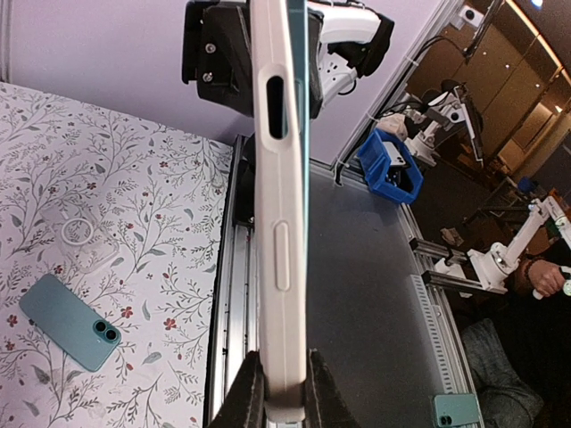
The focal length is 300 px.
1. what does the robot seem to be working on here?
handling phones and phone cases
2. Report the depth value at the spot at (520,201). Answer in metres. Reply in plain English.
Approximately 2.566 m.
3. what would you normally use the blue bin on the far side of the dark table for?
holding or storing small items
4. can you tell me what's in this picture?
a gripper holds a long pale slotted piece upright over a workspace with a floral-patterned surface, a dark tabletop, a blue bin and other robot arms in the background.
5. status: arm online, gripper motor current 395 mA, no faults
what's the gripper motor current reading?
395 mA
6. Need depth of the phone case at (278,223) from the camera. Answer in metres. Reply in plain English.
The phone case at (278,223) sits about 0.067 m away.
